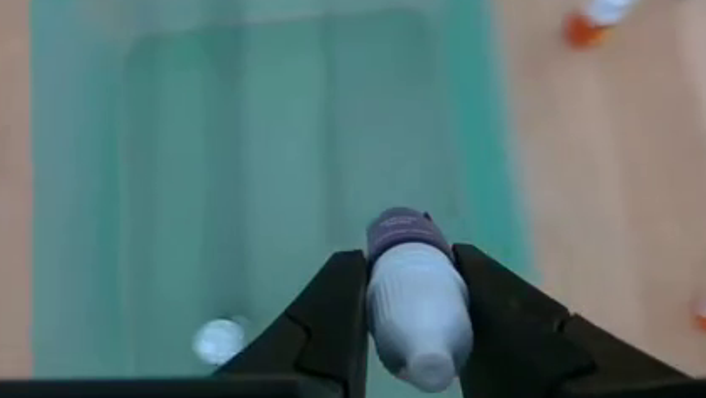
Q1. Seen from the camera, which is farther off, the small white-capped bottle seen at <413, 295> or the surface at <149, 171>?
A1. The surface at <149, 171> is more distant.

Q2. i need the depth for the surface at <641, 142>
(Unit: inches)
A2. Somewhere near 11.0 in.

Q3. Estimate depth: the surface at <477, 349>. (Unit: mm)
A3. Somewhere near 83 mm.

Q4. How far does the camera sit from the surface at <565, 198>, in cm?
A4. The surface at <565, 198> sits about 27.3 cm away.

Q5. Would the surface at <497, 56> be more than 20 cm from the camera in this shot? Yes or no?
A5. Yes

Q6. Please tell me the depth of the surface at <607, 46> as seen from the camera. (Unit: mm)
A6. I'd say 286 mm.

